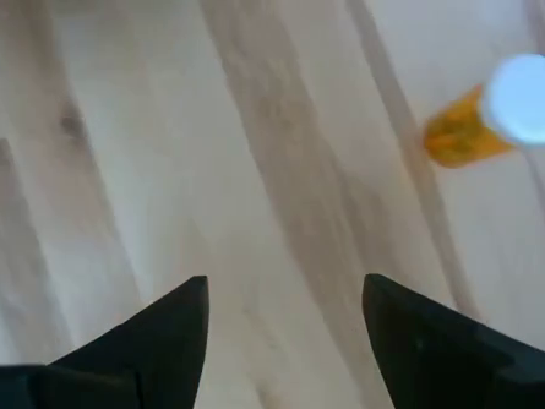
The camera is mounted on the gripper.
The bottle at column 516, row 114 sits 16cm from the gripper's fingertips.
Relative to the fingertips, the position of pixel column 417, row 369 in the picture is lower.
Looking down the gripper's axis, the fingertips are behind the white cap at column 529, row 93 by 11cm.
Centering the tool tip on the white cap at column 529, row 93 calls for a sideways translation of 12cm right.
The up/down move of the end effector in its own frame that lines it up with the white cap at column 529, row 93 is 5cm up.
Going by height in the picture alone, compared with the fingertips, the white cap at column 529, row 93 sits higher.
